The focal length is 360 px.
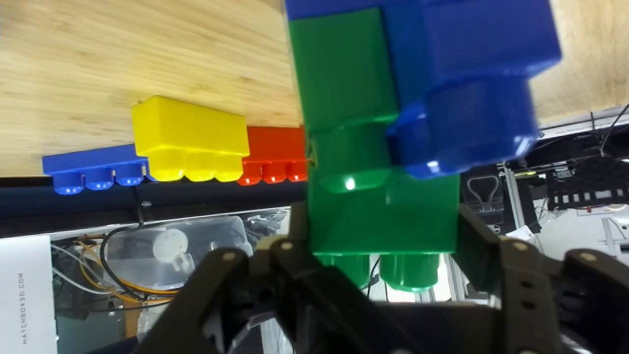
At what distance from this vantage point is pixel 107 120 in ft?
0.985

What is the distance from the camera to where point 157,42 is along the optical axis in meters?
0.195

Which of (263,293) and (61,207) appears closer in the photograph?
(263,293)

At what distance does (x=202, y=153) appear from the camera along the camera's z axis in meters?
0.294

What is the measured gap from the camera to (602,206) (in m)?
1.383

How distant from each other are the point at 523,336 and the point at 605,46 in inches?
13.67

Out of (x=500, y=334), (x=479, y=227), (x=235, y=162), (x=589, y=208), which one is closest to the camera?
(x=500, y=334)

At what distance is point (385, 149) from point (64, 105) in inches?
9.52

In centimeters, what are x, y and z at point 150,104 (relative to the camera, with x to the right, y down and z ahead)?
(-11.9, -5.4, 26.3)

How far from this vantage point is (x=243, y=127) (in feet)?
1.116

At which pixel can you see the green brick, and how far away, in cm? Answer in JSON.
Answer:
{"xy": [388, 221], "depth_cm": 14.6}

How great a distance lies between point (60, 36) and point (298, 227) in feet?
0.500

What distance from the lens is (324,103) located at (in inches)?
4.88

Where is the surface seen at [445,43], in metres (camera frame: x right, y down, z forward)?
(0.035, -0.037, 0.097)

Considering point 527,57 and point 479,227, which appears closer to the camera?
point 527,57

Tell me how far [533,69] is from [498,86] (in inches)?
0.40

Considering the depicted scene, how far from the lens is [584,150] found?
69.8 cm

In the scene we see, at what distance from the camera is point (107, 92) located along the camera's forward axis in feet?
0.808
